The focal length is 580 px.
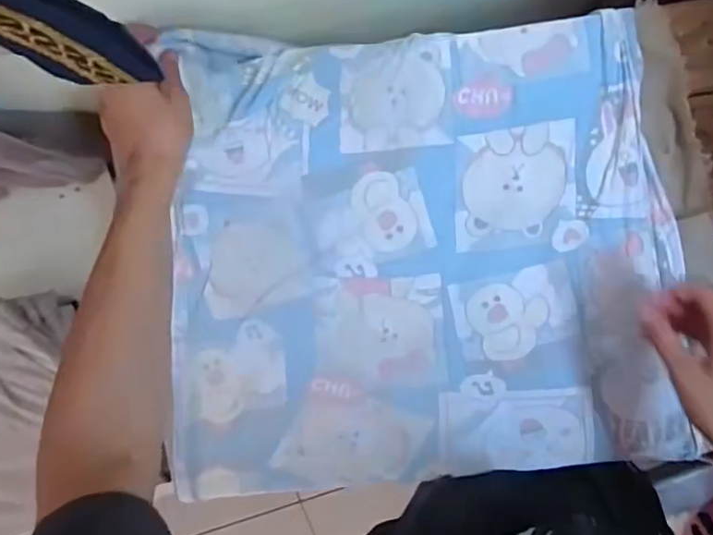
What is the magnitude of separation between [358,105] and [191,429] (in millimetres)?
408

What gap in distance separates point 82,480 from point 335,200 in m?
0.356

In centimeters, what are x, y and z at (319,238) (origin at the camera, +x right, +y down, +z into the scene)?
(-3.7, -3.1, 65.2)

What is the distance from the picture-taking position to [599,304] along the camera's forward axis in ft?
1.934

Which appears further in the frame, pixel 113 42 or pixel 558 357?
pixel 558 357

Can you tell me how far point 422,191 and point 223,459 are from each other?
15.15 inches

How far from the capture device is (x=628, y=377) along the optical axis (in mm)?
581

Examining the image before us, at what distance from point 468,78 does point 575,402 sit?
36.2cm

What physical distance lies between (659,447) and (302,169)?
0.490 m

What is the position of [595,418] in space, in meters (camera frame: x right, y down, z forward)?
(0.256, 0.161, 0.593)

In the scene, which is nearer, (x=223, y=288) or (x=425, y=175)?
(x=425, y=175)

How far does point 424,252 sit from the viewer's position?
629 millimetres

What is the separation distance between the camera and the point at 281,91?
0.640m

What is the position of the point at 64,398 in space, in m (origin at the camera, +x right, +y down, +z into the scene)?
(-0.194, 0.089, 0.422)

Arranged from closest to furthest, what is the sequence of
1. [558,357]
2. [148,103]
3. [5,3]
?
1. [5,3]
2. [148,103]
3. [558,357]

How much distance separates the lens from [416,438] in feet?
2.123

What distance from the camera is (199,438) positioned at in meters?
0.692

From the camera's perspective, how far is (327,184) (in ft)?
2.116

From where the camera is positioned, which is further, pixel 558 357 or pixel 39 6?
pixel 558 357

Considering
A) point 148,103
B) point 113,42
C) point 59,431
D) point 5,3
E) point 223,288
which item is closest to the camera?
point 5,3

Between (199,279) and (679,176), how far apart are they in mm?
530

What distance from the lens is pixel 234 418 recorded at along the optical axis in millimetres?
686

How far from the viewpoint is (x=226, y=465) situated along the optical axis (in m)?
0.700
